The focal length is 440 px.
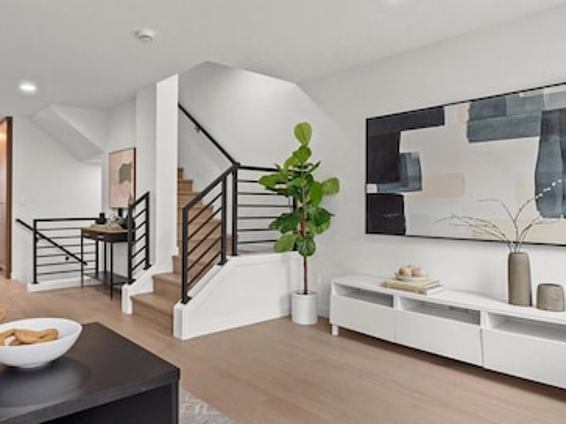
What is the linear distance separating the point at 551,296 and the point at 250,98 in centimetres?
375

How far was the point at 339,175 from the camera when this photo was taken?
14.6 feet

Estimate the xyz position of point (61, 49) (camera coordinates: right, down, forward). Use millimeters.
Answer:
(-1939, -1424, 3578)

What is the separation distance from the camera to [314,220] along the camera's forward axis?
4.23 meters

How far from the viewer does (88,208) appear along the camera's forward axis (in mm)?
7128

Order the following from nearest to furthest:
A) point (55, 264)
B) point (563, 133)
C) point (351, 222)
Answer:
point (563, 133)
point (351, 222)
point (55, 264)

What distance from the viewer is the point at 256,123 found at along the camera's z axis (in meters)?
5.34

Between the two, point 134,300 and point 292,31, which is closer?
point 292,31

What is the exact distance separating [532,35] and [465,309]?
196cm

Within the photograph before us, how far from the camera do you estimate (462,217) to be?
3.56m

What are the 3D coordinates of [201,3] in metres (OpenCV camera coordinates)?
(-0.54, -1.37, 2.82)

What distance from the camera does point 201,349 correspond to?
3426mm

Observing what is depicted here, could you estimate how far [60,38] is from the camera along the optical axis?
3.32m

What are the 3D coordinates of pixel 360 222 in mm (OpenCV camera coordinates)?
(709, 94, 4288)

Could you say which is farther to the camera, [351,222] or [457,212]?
[351,222]

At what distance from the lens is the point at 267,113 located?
5211 millimetres

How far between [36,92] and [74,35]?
2170 mm

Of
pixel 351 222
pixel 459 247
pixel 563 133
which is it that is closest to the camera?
pixel 563 133

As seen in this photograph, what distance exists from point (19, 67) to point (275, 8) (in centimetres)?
277

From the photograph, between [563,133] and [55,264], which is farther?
[55,264]

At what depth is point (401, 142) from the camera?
3.91 m

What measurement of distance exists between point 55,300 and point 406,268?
392cm

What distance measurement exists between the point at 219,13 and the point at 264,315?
2.76 meters
